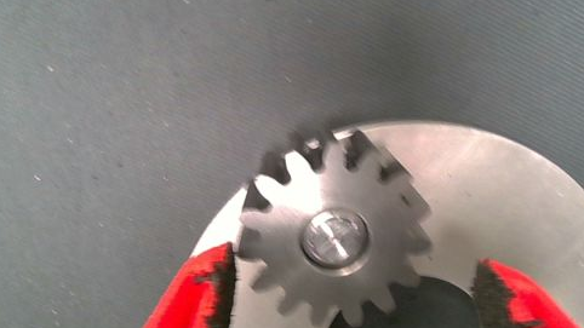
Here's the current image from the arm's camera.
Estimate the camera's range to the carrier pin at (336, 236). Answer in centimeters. 9.5 centimeters
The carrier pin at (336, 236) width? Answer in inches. 0.5 inches
